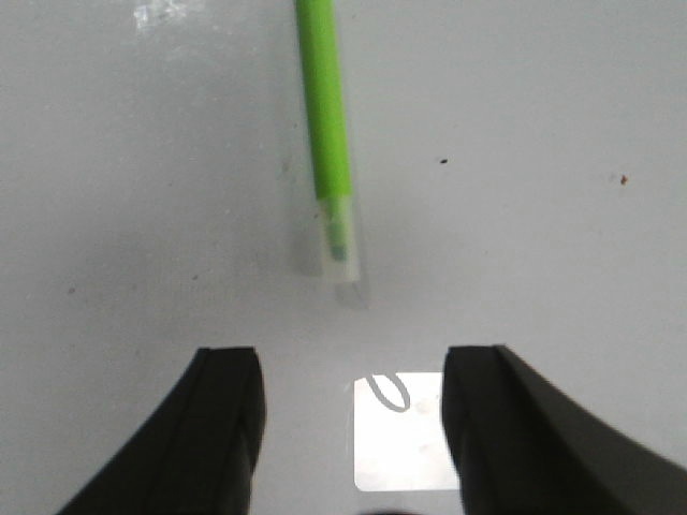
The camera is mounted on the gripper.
> What distance separates the spot at pixel (283, 115) from the camera (cm)?
23.4
> What distance separates the spot at pixel (473, 244) from the camera (cm)?
23.4
> What distance separates the spot at pixel (303, 55) from the camera (cm)?
23.3
> What distance separates the spot at pixel (313, 405) from the camera (cm)?
22.7
> What distance separates the spot at pixel (667, 25) from the camera (cm)?
24.4
> What distance separates the spot at pixel (539, 304) from the camera (cm)?
23.4
> What distance is the spot at pixel (632, 444) from the camera at (cm)?
7.7
> I want to know how far the spot at pixel (473, 244) is from the spot at pixel (539, 304). In cm, please.
3.9
